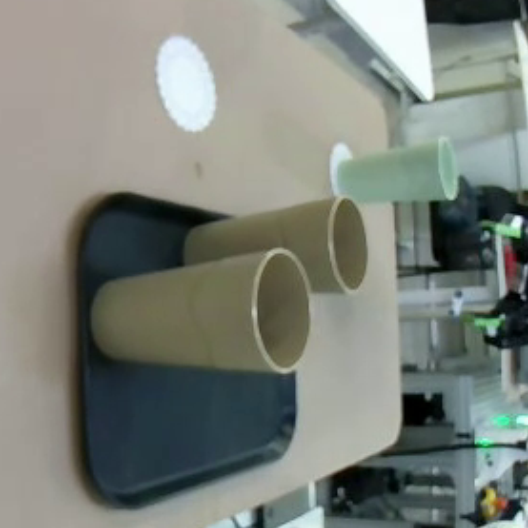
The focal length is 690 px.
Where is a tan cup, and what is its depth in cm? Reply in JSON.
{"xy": [233, 315], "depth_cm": 45.5}
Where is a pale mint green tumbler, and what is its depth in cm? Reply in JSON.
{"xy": [410, 172], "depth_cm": 90.4}
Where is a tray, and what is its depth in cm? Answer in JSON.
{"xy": [166, 429], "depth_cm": 61.1}
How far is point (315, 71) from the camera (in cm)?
89.8
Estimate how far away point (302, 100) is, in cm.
86.0
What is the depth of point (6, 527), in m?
0.451
